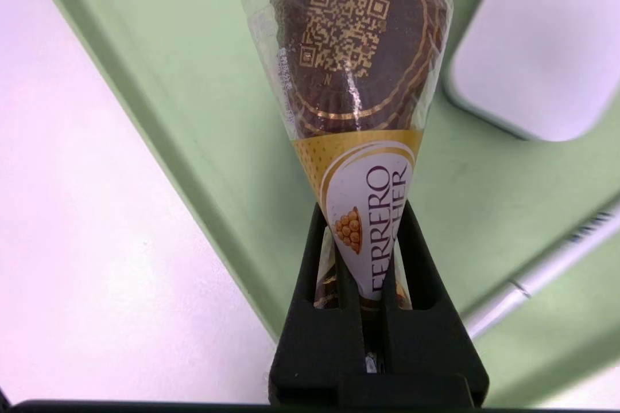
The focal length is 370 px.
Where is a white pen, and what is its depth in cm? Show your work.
Position in the image: (585, 236)
Opposite edges: (567, 231), (585, 255)
Span in pixels = sqrt((585 - 567)**2 + (255 - 231)**2) = 30 px
True span ~ 1.3 cm
Distance from the camera = focal length * true span / span in pixels = 370 * 1.3 / 30 = 16.0 cm
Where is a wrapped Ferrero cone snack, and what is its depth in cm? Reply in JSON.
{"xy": [355, 115], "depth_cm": 6.8}
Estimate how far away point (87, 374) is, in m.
0.189
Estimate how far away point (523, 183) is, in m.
0.169
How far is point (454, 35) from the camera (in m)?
0.166
